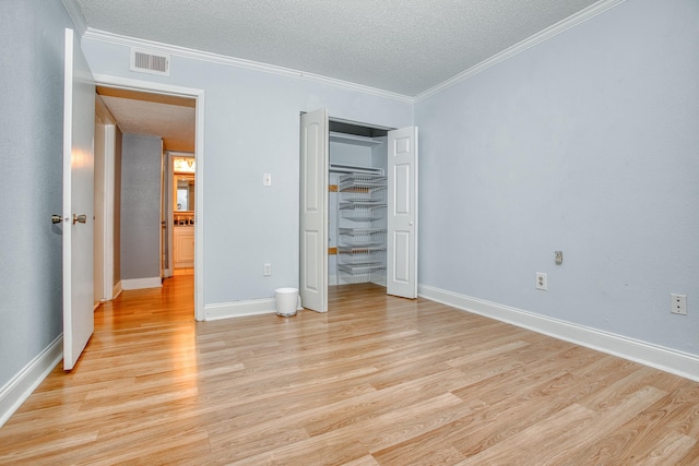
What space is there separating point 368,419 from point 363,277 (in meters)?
3.69

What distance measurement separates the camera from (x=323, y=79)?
143 inches

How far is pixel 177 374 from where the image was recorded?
78.0 inches

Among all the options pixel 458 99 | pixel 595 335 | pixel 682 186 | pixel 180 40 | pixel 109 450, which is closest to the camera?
pixel 109 450

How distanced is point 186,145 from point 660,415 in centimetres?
631

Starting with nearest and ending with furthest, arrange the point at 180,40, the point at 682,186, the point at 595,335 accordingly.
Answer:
the point at 682,186, the point at 595,335, the point at 180,40

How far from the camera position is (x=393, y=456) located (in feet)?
4.22

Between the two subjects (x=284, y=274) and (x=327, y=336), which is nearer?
(x=327, y=336)

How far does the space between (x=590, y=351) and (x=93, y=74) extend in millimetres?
4342

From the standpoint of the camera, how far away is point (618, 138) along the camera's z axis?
2.29 m

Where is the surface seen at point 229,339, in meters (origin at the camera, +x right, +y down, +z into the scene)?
(-0.92, 0.82, 2.58)

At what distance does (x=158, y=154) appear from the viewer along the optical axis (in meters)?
5.02

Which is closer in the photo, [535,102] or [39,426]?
[39,426]

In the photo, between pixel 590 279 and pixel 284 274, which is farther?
pixel 284 274

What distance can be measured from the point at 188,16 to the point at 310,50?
3.30 ft

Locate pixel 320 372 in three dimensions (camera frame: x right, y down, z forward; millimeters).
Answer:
(-174, 842, 2020)

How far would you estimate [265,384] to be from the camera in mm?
1866

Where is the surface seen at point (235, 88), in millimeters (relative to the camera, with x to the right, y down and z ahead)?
(-1102, -1392, 3236)

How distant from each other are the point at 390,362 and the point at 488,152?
7.38 ft

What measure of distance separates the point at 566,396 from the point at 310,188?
2.62 m

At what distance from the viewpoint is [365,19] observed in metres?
2.54

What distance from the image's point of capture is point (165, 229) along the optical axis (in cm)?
588

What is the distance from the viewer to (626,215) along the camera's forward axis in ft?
7.41
